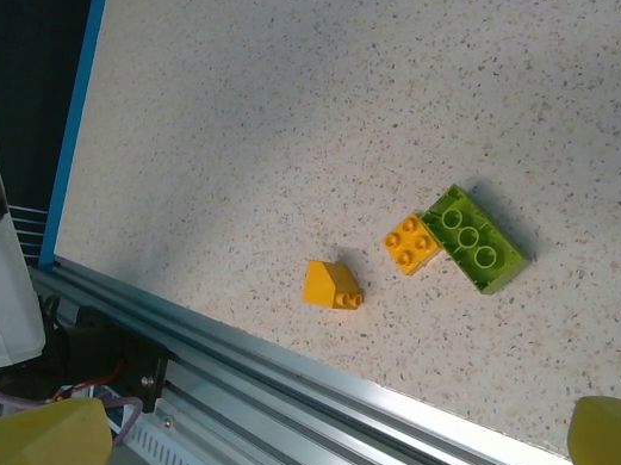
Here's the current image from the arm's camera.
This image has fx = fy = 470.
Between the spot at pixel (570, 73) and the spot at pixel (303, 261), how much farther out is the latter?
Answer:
11.4 cm
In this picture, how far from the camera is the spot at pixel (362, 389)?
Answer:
33.7 cm
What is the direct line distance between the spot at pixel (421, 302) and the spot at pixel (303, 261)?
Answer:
11.2 cm
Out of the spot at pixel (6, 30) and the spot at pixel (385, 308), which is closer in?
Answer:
the spot at pixel (385, 308)
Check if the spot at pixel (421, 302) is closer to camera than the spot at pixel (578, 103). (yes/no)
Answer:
no
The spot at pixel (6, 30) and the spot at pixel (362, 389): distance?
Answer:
73.2 cm
